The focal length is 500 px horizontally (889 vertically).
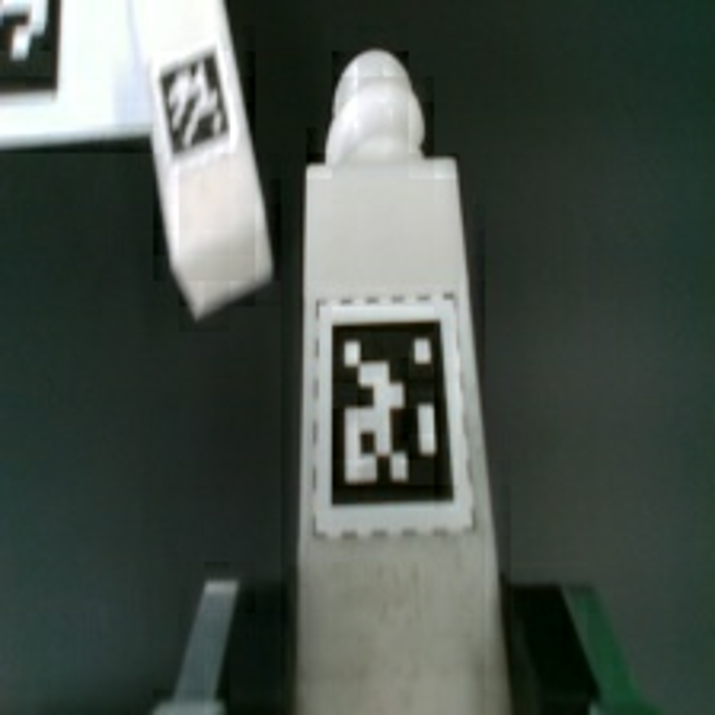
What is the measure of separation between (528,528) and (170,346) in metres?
0.133

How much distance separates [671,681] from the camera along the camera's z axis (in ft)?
0.572

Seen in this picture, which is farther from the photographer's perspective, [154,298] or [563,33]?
[563,33]

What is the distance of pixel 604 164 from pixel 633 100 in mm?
23

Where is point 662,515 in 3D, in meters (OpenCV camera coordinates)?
(0.108, 0.033, 0.183)

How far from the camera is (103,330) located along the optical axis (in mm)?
181

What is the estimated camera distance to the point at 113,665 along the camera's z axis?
164mm

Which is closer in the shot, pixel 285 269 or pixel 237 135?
pixel 237 135

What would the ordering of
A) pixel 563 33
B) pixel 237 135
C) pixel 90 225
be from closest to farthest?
pixel 237 135 < pixel 90 225 < pixel 563 33

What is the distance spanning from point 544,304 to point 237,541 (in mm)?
124

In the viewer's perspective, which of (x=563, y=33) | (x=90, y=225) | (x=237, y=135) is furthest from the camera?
(x=563, y=33)

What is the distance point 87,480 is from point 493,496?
0.461 ft

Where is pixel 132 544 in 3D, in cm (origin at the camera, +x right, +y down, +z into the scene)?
(-7.7, 3.6, 17.0)

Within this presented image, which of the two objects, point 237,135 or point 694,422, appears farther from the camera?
point 694,422

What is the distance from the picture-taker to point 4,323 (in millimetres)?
179

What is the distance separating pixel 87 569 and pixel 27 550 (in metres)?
0.020

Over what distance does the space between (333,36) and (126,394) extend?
0.112m

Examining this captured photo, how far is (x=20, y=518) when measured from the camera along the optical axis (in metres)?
0.169

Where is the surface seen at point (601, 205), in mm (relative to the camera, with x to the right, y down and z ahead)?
(96, -33, 203)

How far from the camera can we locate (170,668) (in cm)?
16.4

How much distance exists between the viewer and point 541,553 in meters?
0.178

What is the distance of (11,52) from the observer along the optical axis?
196 millimetres

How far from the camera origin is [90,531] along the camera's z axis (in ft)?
0.556
